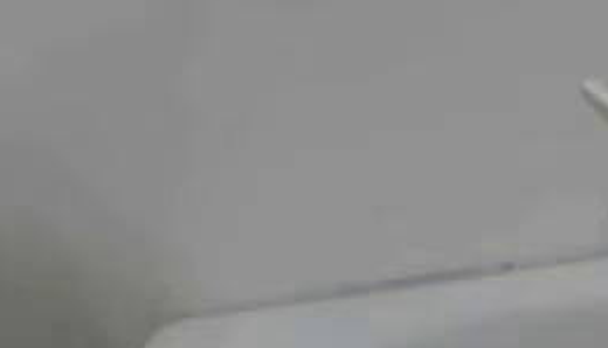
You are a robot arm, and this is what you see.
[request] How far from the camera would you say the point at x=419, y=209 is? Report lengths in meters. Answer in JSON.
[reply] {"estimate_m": 0.683}
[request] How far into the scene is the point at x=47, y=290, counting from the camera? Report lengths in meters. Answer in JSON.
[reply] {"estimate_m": 0.748}
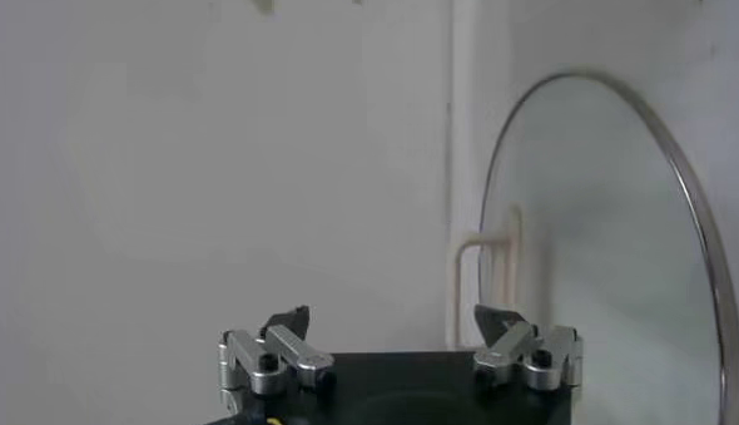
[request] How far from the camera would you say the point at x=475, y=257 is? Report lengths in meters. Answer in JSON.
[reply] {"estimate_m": 0.461}
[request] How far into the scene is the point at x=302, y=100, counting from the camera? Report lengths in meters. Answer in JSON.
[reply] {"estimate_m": 0.564}
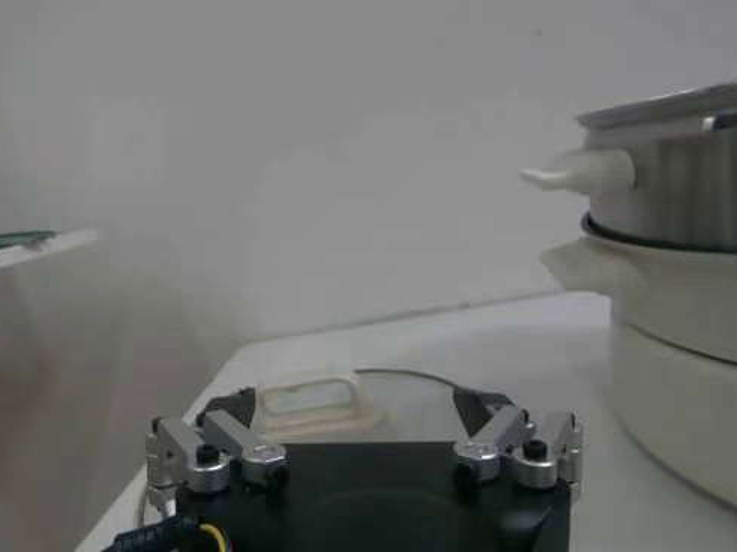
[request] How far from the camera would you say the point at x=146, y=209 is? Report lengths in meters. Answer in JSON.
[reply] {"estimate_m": 0.679}
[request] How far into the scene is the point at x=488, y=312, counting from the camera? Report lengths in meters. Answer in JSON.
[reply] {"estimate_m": 0.648}
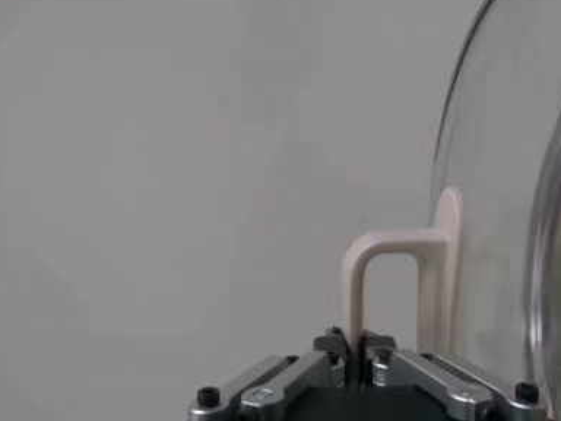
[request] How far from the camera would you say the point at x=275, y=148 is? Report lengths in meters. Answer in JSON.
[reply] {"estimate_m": 0.534}
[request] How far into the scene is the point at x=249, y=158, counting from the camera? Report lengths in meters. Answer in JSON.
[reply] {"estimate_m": 0.539}
